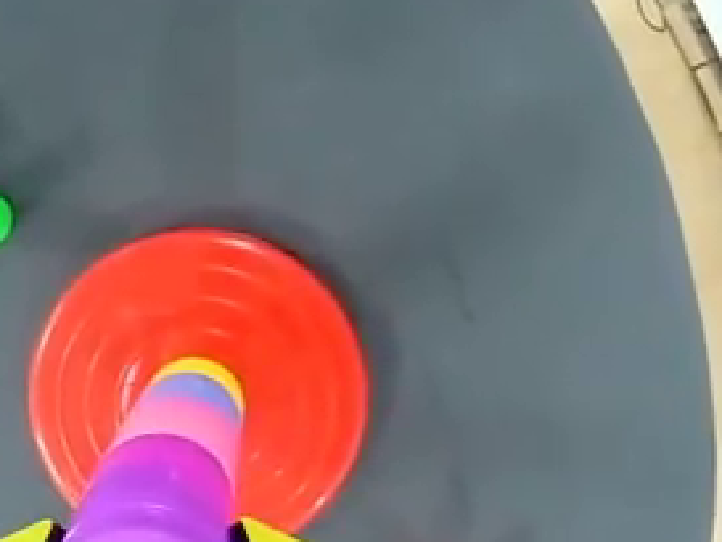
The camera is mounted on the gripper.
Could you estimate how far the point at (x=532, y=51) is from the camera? I'd say 0.32 m.
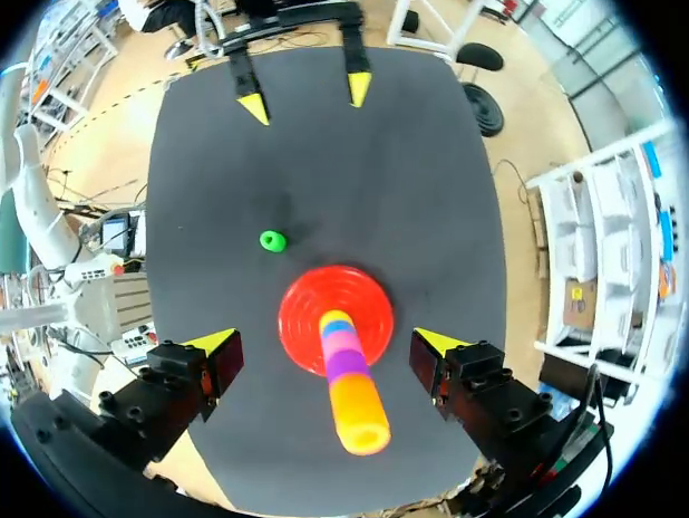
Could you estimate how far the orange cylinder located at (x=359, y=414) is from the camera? I'd say 0.12 m.
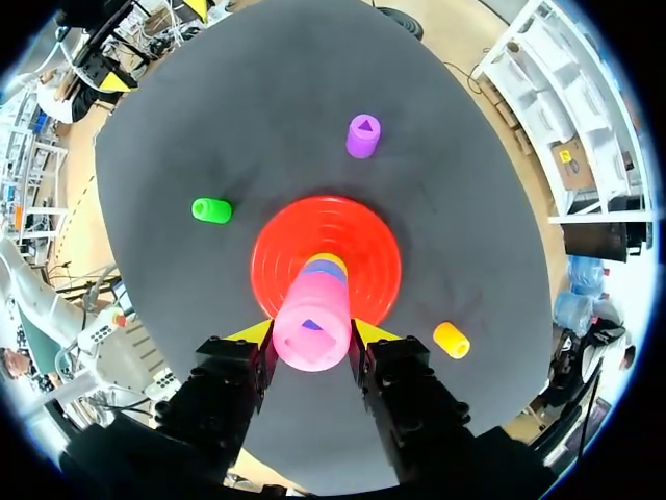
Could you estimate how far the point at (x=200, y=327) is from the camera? I'd say 0.27 m.
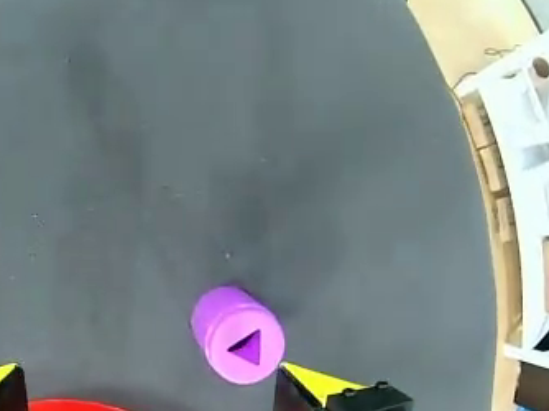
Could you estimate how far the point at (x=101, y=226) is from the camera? I'd say 0.16 m.
